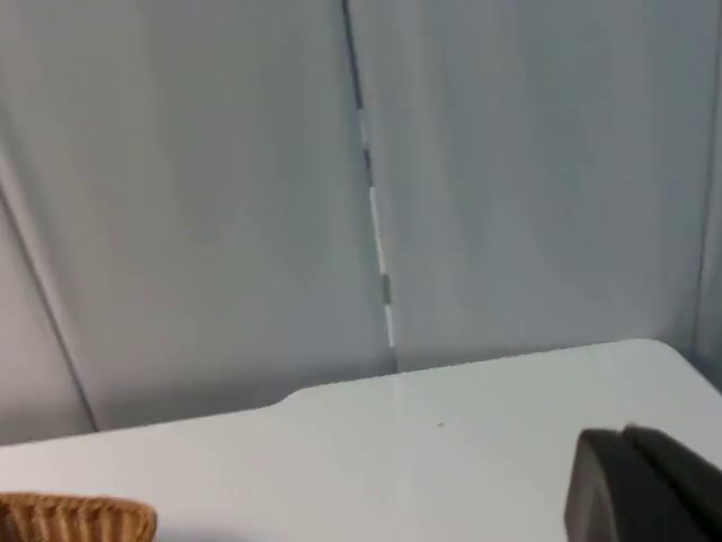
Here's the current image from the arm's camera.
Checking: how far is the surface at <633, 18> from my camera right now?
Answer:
Around 717 mm.
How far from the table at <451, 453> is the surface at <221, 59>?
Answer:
Around 488 mm.
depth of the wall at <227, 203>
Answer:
Around 797 mm.
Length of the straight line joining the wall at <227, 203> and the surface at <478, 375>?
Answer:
Around 380 mm.
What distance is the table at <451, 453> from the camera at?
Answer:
Around 758 mm.
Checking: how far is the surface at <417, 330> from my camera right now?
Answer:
Around 890 mm.
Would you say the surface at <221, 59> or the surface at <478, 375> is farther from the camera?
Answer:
The surface at <478, 375>.
